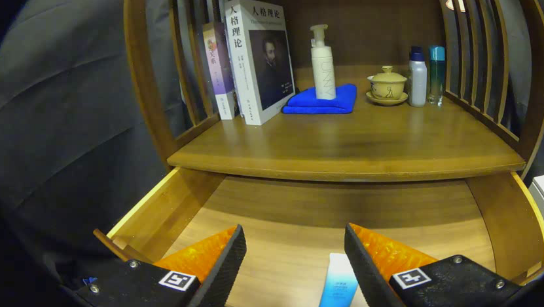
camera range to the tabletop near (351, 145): 26.5 centimeters
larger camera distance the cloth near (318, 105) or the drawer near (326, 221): the cloth
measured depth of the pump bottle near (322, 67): 39.2 centimeters
